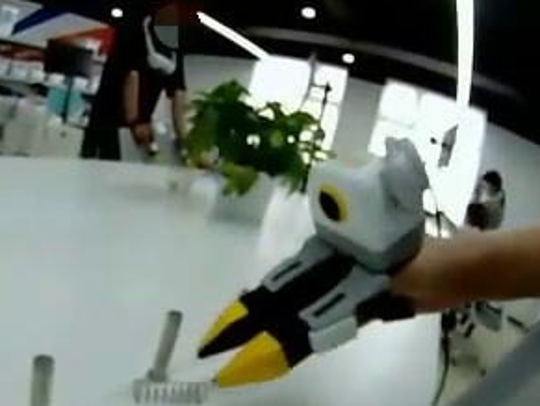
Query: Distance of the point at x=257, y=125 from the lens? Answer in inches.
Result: 36.1
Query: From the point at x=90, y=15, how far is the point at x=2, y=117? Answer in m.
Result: 3.266
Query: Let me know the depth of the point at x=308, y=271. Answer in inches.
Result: 11.2
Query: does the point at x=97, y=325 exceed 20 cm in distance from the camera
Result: Yes.
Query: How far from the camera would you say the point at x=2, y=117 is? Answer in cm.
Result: 229.6
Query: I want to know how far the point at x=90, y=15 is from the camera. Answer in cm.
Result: 475.7
